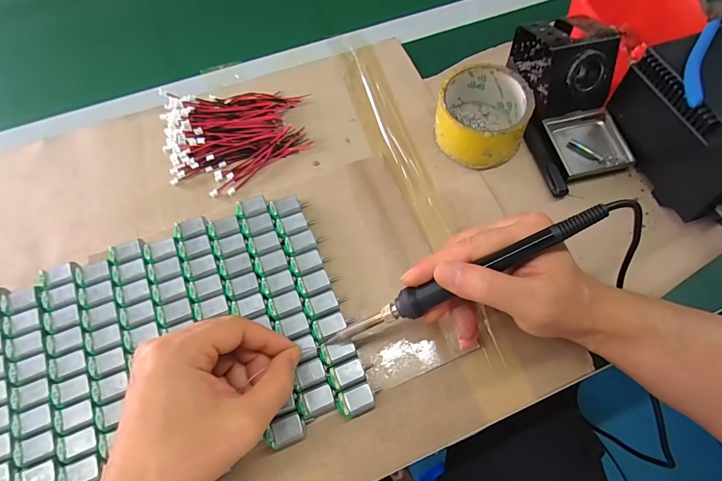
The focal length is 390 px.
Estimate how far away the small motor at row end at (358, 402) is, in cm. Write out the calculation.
Edge pixels: (337, 409), (373, 394)
Actual size ≈ 2.9 cm
Size in pixels = √((373 − 337)² + (409 − 394)²) = 39 px
Distance from the camera = focal length × actual size / size in pixels = 390 × 2.9 / 39 = 29.0 cm
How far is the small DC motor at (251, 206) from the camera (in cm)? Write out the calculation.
Edge pixels: (235, 211), (267, 203)
Actual size ≈ 2.9 cm
Size in pixels = √((267 − 235)² + (211 − 203)²) = 33 px
Distance from the camera = focal length × actual size / size in pixels = 390 × 2.9 / 33 = 34.3 cm
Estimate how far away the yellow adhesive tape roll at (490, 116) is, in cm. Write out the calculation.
Edge pixels: (484, 63), (484, 169)
Actual size ≈ 10.2 cm
Size in pixels = 169 − 63 = 106 px
Distance from the camera = focal length × actual size / size in pixels = 390 × 10.2 / 106 = 37.5 cm
